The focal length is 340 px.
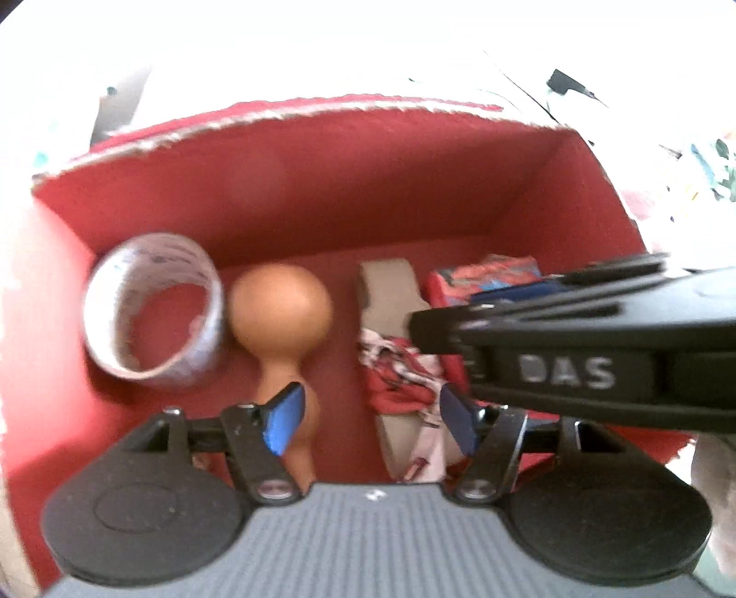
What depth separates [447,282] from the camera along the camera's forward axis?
191 mm

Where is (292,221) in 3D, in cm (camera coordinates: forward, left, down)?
(18.6, 4.9, -4.8)

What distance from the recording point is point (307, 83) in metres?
0.297

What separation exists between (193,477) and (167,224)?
149 millimetres

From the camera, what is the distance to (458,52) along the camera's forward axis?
1.245ft

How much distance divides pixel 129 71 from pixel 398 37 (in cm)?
36.4

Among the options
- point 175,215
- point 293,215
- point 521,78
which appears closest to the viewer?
point 175,215

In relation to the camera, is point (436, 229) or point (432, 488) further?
point (436, 229)

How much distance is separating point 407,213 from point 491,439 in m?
0.155

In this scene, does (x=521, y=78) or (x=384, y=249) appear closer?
(x=384, y=249)

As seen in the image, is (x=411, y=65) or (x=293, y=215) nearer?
(x=293, y=215)

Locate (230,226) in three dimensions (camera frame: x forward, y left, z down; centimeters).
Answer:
(17.5, 8.3, -4.4)

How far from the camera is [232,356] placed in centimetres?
18.8

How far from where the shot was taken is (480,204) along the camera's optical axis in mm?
208

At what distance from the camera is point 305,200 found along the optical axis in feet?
0.572

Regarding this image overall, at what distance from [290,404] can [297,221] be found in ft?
0.356

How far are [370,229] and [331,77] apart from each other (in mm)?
225

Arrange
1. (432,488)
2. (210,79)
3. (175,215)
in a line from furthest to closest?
(210,79)
(175,215)
(432,488)

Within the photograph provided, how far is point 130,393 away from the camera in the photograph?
164 mm

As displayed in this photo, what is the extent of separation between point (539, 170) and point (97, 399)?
0.289 m

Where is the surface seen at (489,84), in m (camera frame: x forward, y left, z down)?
(0.364, -0.144, -0.290)

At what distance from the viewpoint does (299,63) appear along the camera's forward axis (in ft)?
1.017

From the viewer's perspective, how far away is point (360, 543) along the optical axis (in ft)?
0.151
